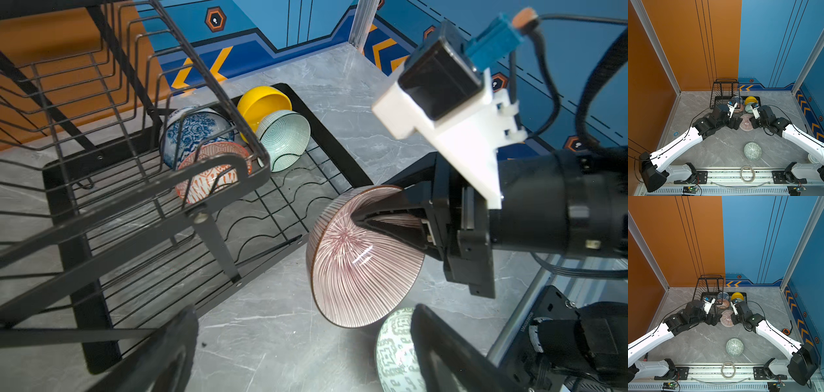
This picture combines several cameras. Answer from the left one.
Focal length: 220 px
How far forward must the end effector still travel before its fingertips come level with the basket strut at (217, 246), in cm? 7.6 centimeters
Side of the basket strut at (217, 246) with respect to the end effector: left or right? left
